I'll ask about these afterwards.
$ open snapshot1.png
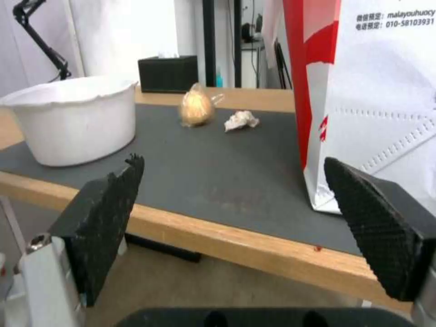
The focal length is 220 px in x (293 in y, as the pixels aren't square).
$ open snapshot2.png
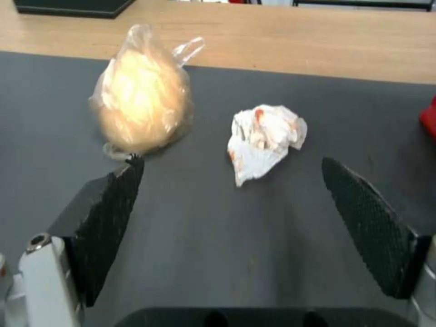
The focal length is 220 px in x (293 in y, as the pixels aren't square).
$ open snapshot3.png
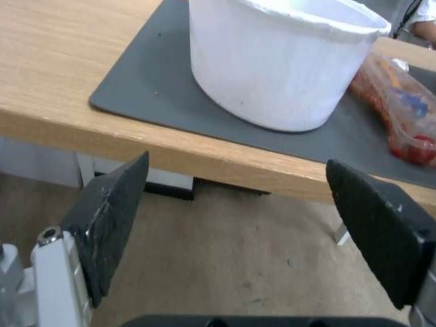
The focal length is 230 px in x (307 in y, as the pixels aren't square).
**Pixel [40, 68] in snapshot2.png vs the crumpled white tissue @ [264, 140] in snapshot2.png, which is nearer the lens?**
crumpled white tissue @ [264, 140] in snapshot2.png

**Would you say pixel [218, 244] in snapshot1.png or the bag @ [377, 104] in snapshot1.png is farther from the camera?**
pixel [218, 244] in snapshot1.png

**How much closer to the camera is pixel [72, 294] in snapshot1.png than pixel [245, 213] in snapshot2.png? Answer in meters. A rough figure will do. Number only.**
0.10

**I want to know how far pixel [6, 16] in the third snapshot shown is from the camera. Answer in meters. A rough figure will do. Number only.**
0.30

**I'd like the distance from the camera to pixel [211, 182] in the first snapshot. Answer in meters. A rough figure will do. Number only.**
0.35

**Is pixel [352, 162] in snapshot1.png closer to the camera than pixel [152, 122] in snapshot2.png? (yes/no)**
No.

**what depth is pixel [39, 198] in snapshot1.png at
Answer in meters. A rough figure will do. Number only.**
0.36

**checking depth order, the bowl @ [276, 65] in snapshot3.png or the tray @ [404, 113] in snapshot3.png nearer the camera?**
bowl

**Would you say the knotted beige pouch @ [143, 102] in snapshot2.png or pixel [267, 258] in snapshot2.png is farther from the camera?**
knotted beige pouch @ [143, 102] in snapshot2.png

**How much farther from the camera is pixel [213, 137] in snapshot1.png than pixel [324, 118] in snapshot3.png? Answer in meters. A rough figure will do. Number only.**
0.22

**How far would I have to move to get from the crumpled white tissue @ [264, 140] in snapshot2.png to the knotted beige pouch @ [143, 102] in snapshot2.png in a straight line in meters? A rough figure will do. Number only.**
0.10

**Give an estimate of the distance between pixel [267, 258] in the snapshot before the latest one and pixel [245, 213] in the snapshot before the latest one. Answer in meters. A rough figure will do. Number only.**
0.03

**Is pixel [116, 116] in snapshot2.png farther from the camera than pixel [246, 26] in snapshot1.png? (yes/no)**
No.

